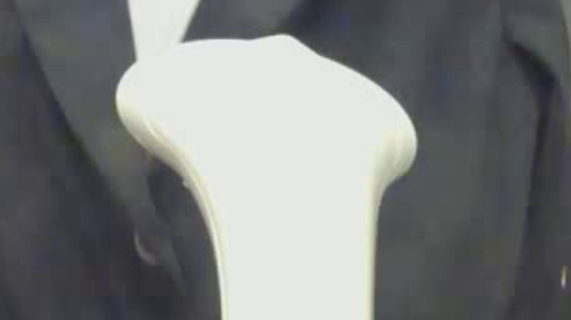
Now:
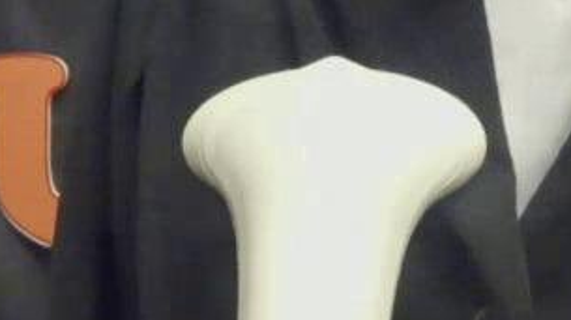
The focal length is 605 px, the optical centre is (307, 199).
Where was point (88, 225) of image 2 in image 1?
out of view
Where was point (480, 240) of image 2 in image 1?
[112, 171]
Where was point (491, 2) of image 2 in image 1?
[134, 13]
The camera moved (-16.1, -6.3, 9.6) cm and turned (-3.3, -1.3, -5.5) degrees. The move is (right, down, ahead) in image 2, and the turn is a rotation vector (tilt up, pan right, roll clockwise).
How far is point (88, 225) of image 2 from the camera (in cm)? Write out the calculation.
Match in image 1: out of view, so can't triangulate
Estimated depth ≈ 27.5 cm
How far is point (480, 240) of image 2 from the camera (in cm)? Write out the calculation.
Match in image 1: (112, 171)
Lens distortion: too large to triangulate
Estimated depth ≈ 22.1 cm
